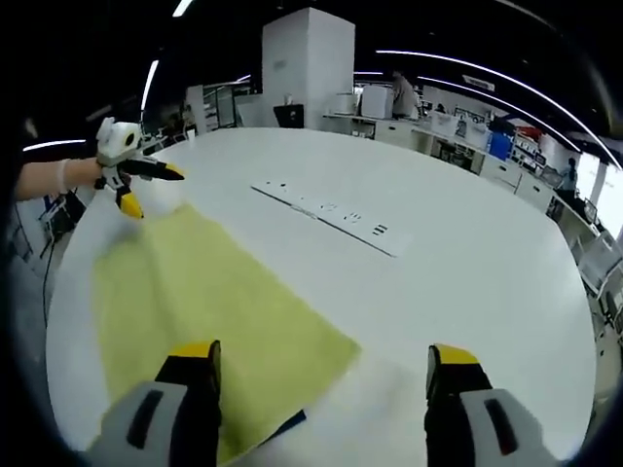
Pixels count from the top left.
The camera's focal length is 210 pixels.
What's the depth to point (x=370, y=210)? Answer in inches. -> 11.8 in
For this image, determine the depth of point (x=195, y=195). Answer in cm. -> 35.4 cm
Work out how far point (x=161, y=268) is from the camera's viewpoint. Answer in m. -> 0.189 m
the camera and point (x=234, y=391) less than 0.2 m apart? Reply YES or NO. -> YES
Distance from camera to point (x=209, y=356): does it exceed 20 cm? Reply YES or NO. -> NO
